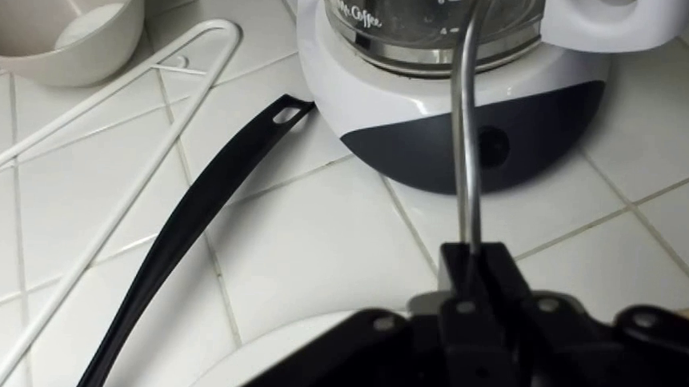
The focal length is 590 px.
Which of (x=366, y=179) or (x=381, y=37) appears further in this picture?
(x=366, y=179)

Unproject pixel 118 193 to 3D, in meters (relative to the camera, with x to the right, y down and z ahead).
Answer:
(-0.147, 0.001, 0.390)

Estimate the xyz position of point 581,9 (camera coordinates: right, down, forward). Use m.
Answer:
(0.113, -0.088, 0.279)

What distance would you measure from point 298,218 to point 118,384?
0.131 m

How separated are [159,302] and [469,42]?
23.9 centimetres

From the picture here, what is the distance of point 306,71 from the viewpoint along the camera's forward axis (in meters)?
0.377

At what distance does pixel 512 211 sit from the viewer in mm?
325

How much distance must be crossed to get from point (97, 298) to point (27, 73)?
17.3 centimetres

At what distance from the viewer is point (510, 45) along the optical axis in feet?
0.983

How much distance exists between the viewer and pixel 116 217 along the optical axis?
377mm

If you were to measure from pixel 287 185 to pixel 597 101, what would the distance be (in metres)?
0.191

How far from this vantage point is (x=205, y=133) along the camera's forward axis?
16.04 inches

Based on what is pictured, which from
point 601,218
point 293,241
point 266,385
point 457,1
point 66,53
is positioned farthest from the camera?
point 66,53

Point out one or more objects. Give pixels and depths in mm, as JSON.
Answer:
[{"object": "metal fork", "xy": [467, 126], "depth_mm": 175}, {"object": "black ladle", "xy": [166, 237], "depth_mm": 317}]

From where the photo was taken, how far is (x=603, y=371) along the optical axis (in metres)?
0.094

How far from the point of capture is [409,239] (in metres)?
0.328

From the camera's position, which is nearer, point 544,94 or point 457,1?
point 457,1

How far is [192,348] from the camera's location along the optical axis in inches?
12.41
